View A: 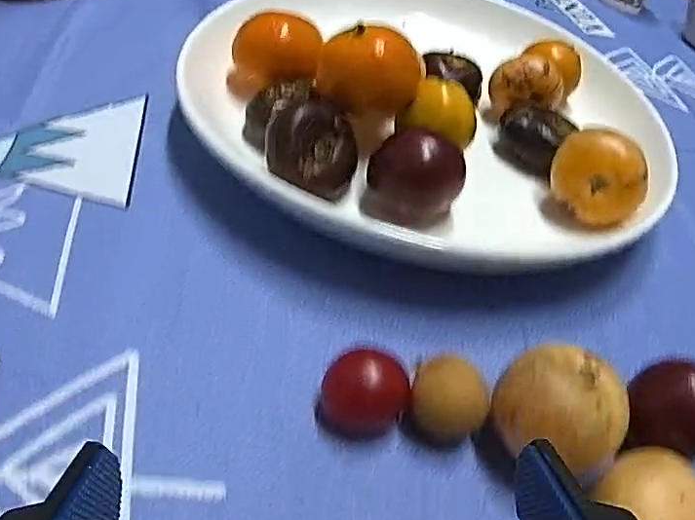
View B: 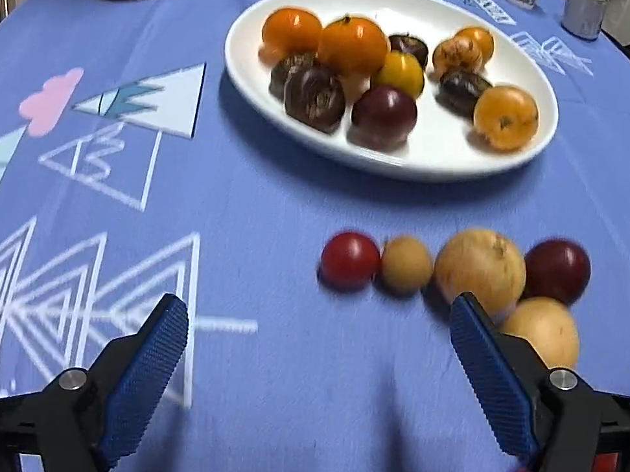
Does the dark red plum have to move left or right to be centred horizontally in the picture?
left
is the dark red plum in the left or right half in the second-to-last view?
right
